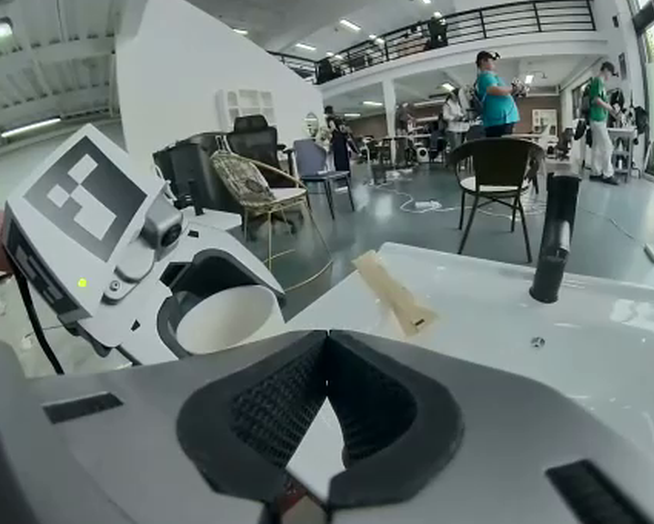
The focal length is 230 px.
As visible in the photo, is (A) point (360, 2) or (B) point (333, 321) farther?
(A) point (360, 2)

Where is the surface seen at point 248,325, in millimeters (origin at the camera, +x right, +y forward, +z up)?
(-64, 187, -53)

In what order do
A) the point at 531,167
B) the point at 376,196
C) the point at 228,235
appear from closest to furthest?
1. the point at 228,235
2. the point at 531,167
3. the point at 376,196

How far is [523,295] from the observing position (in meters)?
0.28

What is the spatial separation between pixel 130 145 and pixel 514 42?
647.2 cm

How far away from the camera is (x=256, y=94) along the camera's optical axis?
3341 millimetres

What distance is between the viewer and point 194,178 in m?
2.17

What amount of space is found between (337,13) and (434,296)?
625.2cm

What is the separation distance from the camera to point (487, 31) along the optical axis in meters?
2.63

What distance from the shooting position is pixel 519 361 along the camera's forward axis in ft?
0.72

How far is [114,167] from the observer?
9.8 centimetres

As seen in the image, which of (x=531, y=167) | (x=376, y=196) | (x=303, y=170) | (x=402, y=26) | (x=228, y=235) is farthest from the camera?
(x=402, y=26)

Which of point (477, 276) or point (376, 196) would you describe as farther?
point (376, 196)

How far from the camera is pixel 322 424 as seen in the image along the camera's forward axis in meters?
0.20

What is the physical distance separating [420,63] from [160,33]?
5.02m

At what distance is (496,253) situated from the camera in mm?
1224

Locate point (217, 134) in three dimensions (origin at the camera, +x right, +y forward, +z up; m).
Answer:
(-1.202, 2.137, 1.334)

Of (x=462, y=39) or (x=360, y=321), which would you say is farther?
(x=462, y=39)

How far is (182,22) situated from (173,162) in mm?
2275

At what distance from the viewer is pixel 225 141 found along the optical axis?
7.224ft

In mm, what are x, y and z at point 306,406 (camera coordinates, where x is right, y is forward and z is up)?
(-8, 95, -62)

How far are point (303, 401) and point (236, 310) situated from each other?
124 mm

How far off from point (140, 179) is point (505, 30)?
6.03 m
